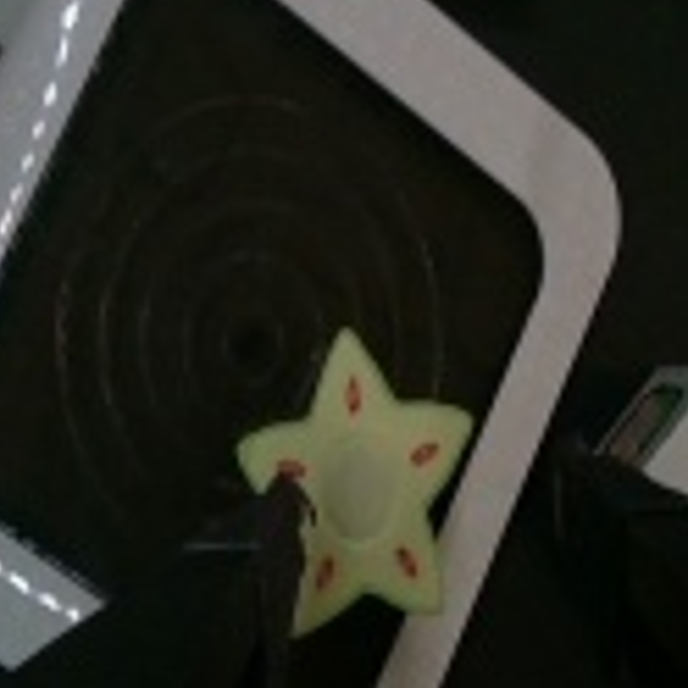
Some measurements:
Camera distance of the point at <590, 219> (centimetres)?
17.4 centimetres.
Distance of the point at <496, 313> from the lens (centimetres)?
17.6 centimetres.
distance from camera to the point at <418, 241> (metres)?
0.173 metres.
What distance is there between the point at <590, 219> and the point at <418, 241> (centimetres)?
3.5 centimetres.
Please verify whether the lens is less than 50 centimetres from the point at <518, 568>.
Yes.
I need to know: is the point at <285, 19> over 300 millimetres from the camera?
No.
